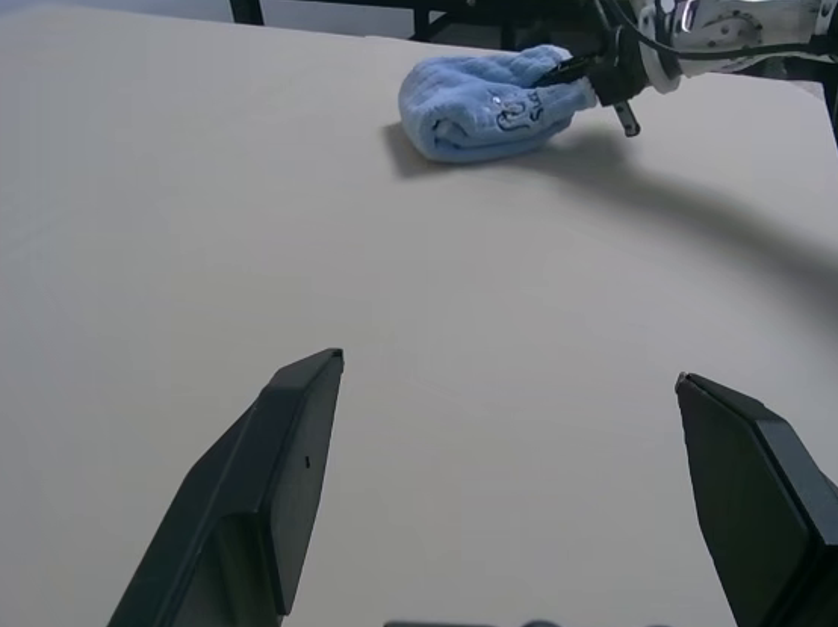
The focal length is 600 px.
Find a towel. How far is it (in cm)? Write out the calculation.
Position in the image: (486, 106)
Endpoints: (401, 116), (594, 94)
Span in the image = √((594 − 401)² + (116 − 94)²) = 194 px
Real span ≈ 16.4 cm
Depth = focal length × real span / span in the image = 600 × 16.4 / 194 = 50.7 cm
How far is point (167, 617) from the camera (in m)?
0.063
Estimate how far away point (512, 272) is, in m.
0.391
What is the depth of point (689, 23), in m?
0.432
